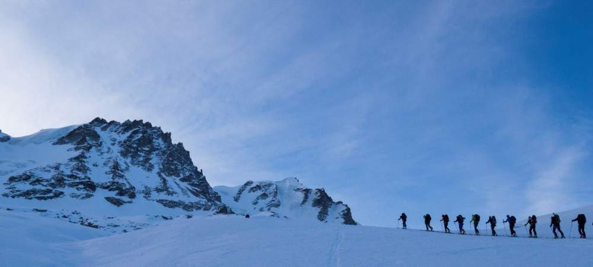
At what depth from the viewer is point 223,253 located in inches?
635

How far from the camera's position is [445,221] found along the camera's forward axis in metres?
25.9

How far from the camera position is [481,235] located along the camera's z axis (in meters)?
22.8

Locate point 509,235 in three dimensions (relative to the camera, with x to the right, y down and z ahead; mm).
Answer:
(12491, 6010, 22609)

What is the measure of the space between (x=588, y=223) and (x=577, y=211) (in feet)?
18.0

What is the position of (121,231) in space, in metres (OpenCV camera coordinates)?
(-34.01, 19.05, 74.69)

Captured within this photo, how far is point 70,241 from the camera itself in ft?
82.5

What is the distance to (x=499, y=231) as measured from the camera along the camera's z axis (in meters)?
29.0

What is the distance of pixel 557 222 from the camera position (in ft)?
68.9

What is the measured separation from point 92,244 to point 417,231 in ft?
63.9

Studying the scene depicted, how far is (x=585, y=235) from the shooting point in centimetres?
2111

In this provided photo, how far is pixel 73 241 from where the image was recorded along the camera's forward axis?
25.2 meters

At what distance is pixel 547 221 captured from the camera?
31.6 metres

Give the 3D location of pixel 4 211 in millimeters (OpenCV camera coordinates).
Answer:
(-22673, 6054, 29875)
